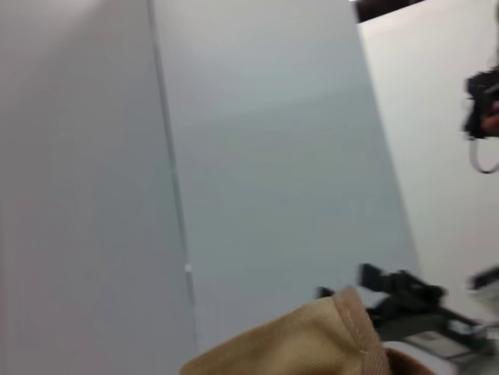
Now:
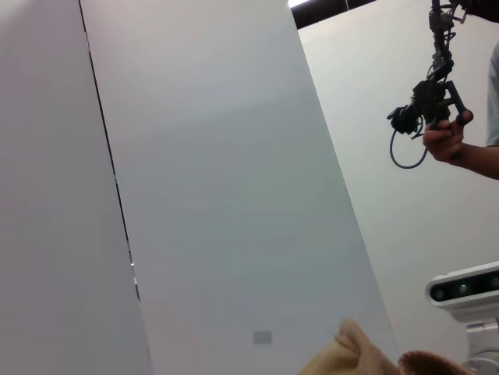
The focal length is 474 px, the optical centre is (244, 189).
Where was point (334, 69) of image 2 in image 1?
[396, 65]
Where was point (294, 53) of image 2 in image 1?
[353, 49]
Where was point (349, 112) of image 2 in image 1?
[411, 109]
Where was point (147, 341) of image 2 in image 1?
[198, 320]
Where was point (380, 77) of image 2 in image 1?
[445, 74]
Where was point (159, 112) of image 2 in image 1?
[218, 104]
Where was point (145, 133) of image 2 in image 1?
[204, 124]
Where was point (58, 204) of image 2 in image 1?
[124, 186]
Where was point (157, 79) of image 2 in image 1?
[218, 72]
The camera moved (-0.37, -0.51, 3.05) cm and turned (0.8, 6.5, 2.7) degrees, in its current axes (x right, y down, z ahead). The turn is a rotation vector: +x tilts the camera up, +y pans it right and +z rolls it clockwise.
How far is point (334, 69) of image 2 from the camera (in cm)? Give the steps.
Match in image 1: (396, 65)
Lens distortion: small
Corrected for the turn = (396, 65) rotated by (-0.8, -6.5, -2.7) degrees = (333, 70)
Disparity in x = 333 - 334 = -1 px, too small to triangulate
Estimated depth ≈ 284.6 cm
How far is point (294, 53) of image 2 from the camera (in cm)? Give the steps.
Match in image 1: (353, 49)
Lens distortion: small
Corrected for the turn = (353, 49) rotated by (-0.8, -6.5, -2.7) degrees = (291, 55)
Disparity in x = 291 - 294 = -3 px, too small to triangulate
Estimated depth ≈ 89.1 cm
